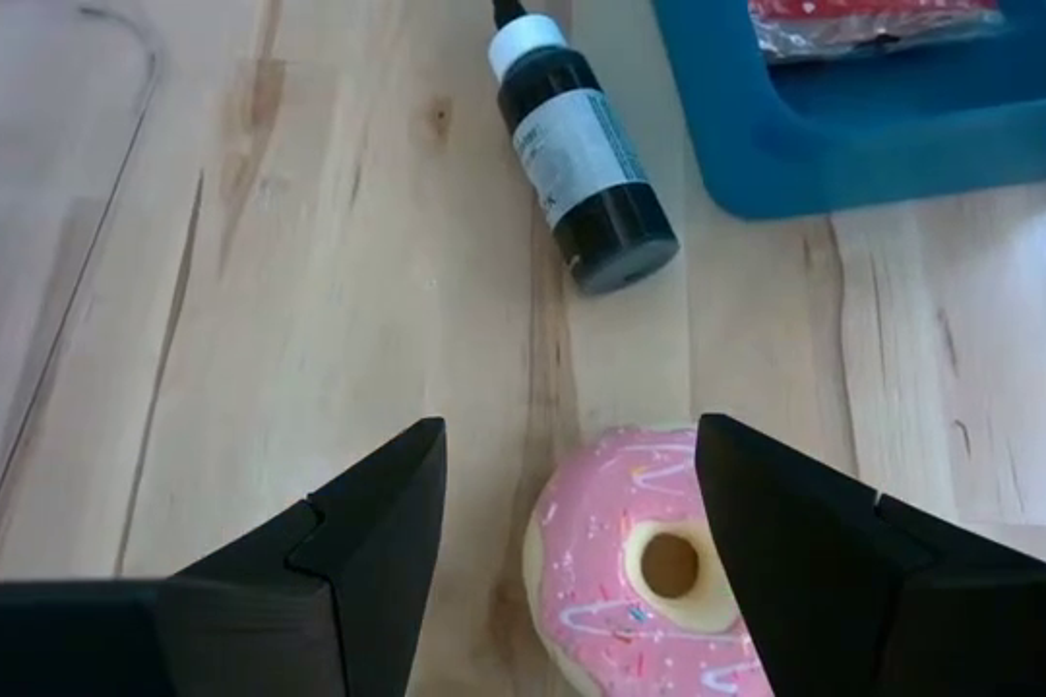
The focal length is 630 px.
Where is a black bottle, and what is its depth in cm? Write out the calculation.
Pixel: (615, 235)
Edges: (523, 166), (617, 122)
Size in the image = sqrt((617 - 523)^2 + (166 - 122)^2) = 104 px
True size: about 3.3 cm
Depth = focal length * true size / size in the image = 630 * 3.3 / 104 = 20.0 cm
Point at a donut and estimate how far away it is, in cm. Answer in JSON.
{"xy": [640, 628], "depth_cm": 16.2}
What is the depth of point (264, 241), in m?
0.219
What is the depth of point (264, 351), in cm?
20.8
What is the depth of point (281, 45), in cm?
24.3
